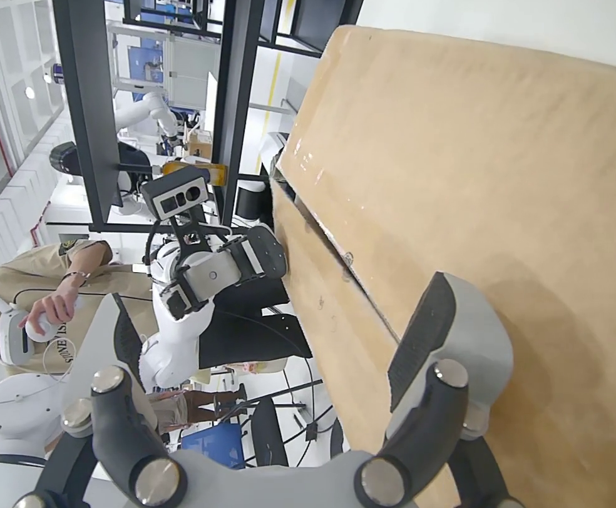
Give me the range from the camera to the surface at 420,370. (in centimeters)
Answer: about 8.1 cm
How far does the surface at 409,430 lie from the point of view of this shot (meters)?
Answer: about 0.064 m
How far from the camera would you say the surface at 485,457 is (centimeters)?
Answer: about 7.4 cm
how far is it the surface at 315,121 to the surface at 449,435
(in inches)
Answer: about 9.2 in
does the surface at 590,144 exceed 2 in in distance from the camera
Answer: yes
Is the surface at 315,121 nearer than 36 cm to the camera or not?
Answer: yes
